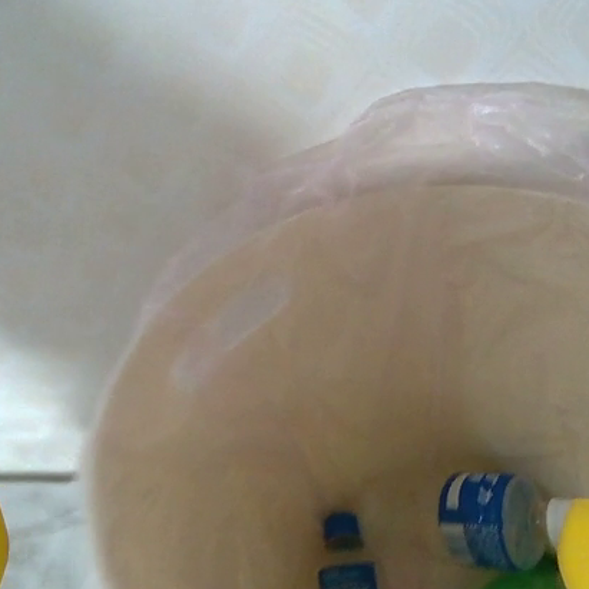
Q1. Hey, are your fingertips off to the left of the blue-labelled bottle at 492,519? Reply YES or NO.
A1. YES

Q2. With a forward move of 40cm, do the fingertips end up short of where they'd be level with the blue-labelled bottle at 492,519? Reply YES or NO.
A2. NO

